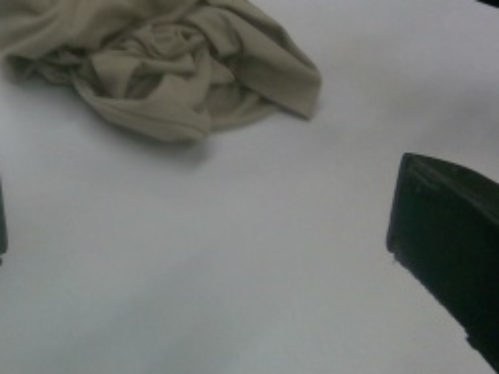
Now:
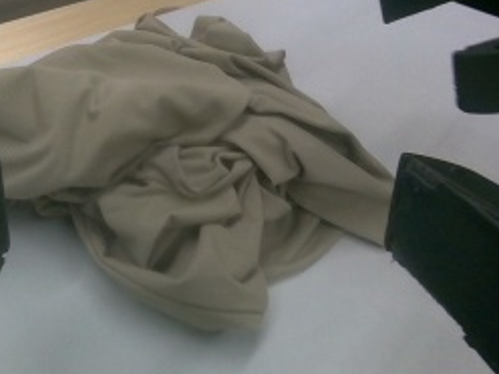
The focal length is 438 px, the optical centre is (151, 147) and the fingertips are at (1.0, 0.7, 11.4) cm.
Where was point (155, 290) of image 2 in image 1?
[128, 111]
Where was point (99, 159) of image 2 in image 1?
[93, 25]
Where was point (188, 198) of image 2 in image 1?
[156, 58]
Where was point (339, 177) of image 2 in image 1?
[270, 55]
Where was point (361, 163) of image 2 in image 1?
[291, 52]
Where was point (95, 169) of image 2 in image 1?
[90, 32]
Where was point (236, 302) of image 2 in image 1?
[185, 118]
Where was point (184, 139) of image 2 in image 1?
[156, 21]
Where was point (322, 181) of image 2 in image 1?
[257, 55]
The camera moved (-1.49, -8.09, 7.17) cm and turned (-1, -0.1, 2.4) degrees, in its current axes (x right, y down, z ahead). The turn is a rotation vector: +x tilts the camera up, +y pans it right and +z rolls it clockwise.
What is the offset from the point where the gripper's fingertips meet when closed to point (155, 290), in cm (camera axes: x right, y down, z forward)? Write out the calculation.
Same point in image 1: (128, 111)
Lens distortion: small
Corrected for the turn = (128, 111) rotated by (1, 0.1, -2.4) degrees = (127, 104)
Disparity in y = 104 - 290 = -186 px
Pixels from centre = 104 - 147 = -43 px
Depth = (focal length * move down - pixels from centre * move ahead) / disparity = (438 * (-8.09) - (-43) * 7.17) / (-186) = (-3543.42 - (-308.31)) / (-186) = -3235.11 / (-186) = 17.4 cm
Right of the camera = (x - centre x) * depth / focal length = (155 - 151) * 17.4 / 438 = 0.2 cm
Down from the camera = (y - centre y) * depth / focal length = (290 - 147) * 17.4 / 438 = 5.7 cm
Offset = (right, down, depth) - fingertips = (0.2, 5.7, 17.4) - (1.0, 0.7, 11.4) = (-0.8, 5.0, 6.0) cm
Would closing now pinch that exact spot? no
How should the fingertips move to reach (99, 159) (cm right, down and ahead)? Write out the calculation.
Same point in image 1: (93, 25)
Lens distortion: small
Corrected for the turn = (93, 25) rotated by (1, 0.1, -2.4) degrees = (88, 19)
Disparity in y = 19 - 159 = -140 px
Pixels from centre = 19 - 147 = -128 px
Depth = (focal length * move down - pixels from centre * move ahead) / disparity = (438 * (-8.09) - (-128) * 7.17) / (-140) = (-3543.42 - (-917.76)) / (-140) = -2625.66 / (-140) = 18.8 cm
Right of the camera = (x - centre x) * depth / focal length = (99 - 151) * 18.8 / 438 = -2.2 cm
Down from the camera = (y - centre y) * depth / focal length = (159 - 147) * 18.8 / 438 = 0.5 cm
Offset = (right, down, depth) - fingertips = (-2.2, 0.5, 18.8) - (1.0, 0.7, 11.4) = (-3.2, -0.2, 7.4) cm
Would closing now pinch that exact spot? no
